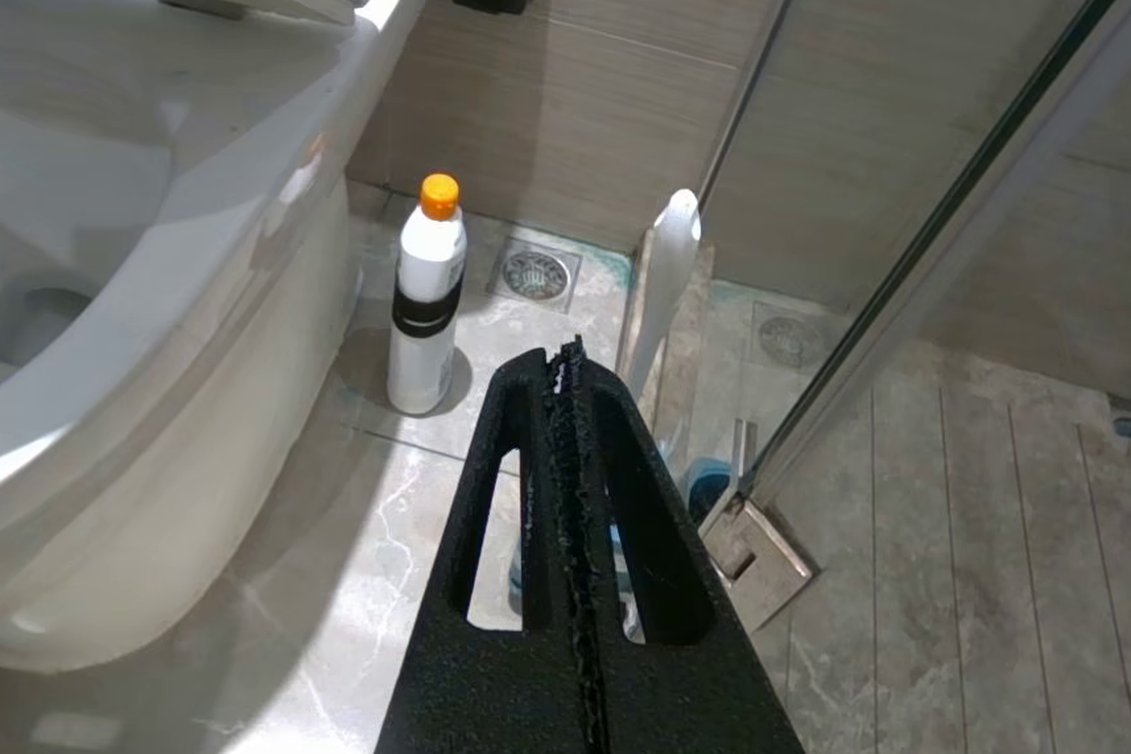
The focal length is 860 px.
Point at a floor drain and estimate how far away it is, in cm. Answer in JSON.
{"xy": [787, 336], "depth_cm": 100.5}
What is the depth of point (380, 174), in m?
1.077
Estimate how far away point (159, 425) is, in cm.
48.0
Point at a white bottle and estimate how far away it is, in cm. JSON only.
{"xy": [434, 233], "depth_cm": 71.7}
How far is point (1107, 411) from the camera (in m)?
0.993
